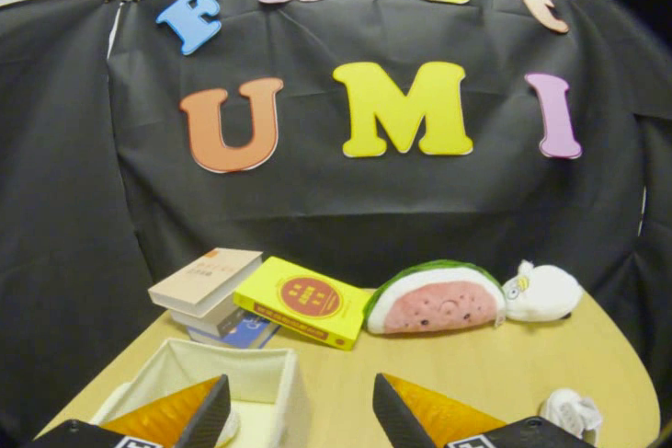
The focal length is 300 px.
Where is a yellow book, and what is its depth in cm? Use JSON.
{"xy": [285, 292], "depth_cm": 59.8}
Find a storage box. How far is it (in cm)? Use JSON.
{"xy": [260, 375], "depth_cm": 35.9}
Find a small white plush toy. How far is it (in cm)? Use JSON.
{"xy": [542, 292], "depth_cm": 46.6}
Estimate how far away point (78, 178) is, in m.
0.72
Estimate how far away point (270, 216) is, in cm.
84.5
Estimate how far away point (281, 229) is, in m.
0.85
